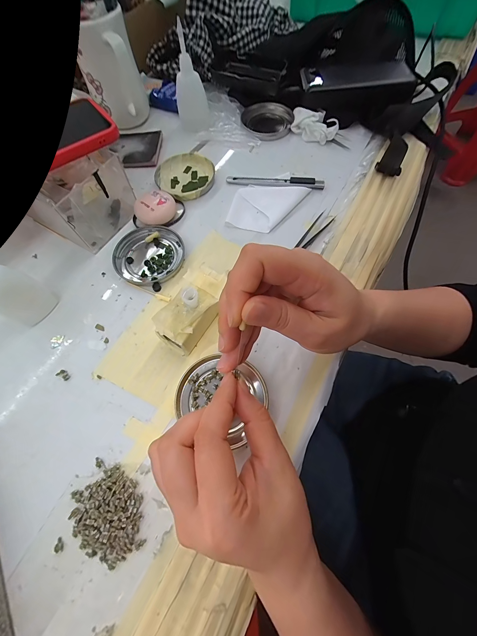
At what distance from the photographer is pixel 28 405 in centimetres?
23.6

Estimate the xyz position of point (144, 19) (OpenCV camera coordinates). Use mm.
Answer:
(-153, -485, 415)

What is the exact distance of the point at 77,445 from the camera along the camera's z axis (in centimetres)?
22.2

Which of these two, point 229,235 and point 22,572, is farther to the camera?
point 229,235

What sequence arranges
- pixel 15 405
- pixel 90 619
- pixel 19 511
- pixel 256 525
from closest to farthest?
pixel 256 525 → pixel 90 619 → pixel 19 511 → pixel 15 405

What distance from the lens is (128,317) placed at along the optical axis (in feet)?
0.879

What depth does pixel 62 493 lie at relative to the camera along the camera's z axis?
0.206 metres

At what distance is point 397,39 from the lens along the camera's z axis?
0.377m

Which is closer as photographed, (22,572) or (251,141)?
(22,572)

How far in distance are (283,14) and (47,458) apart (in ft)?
2.450

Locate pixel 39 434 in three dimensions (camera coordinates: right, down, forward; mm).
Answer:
(-177, 103, 227)

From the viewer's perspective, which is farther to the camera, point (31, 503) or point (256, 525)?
point (31, 503)

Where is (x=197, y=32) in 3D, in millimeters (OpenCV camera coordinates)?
(-60, -422, 377)

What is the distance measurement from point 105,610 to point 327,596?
153mm

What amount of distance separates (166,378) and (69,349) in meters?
0.106

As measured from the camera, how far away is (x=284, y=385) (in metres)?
0.234

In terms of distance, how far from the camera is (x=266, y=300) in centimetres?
14.7

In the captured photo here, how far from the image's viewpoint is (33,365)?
0.827 ft

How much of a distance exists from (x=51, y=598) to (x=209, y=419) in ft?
0.615

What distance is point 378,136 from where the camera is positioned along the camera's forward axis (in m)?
0.370

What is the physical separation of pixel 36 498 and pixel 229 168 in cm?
41.1

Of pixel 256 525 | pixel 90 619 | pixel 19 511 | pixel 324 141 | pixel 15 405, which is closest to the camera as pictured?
pixel 256 525

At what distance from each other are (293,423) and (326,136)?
0.385 metres
